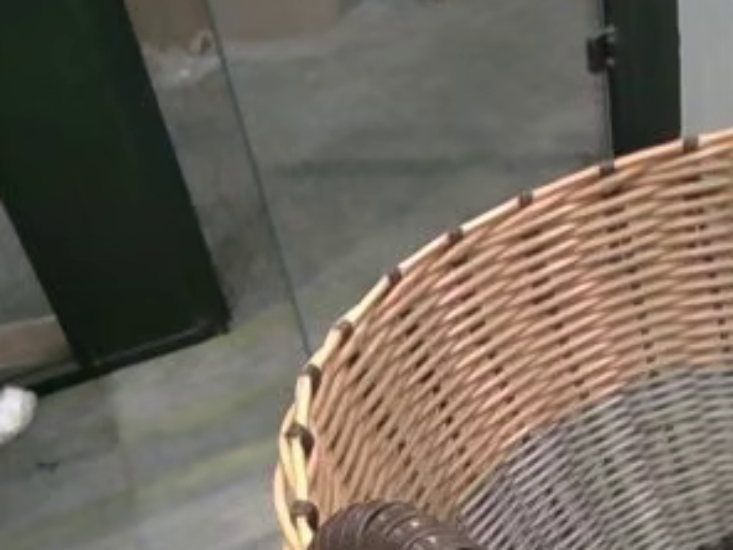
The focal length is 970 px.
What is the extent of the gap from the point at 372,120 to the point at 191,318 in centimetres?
59.9

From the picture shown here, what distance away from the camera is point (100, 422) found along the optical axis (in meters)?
1.80

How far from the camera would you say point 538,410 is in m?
0.44

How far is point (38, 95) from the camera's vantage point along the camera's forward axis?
1.68 meters

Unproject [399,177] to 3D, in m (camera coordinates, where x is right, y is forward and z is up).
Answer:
(0.061, 1.671, 0.163)

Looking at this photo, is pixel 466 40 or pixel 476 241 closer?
pixel 476 241

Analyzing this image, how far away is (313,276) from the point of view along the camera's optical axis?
1600 millimetres

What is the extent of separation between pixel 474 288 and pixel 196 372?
151.0cm

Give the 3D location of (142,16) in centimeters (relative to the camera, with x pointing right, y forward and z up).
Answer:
(-35.8, 171.1, 42.1)

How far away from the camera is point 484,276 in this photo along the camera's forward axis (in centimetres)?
42.2

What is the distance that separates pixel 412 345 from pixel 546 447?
9.1cm

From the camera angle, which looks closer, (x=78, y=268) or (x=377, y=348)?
(x=377, y=348)

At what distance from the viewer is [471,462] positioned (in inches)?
17.06

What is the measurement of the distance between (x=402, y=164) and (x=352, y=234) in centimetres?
14.8

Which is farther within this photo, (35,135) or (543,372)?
(35,135)

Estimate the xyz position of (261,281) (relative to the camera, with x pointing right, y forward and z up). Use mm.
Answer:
(-214, 2125, -16)

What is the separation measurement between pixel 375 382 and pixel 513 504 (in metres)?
0.11

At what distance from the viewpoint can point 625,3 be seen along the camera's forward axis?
167.6 centimetres

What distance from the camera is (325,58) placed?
1.50m

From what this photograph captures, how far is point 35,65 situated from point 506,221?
55.10 inches

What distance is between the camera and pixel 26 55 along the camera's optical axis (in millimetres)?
1654
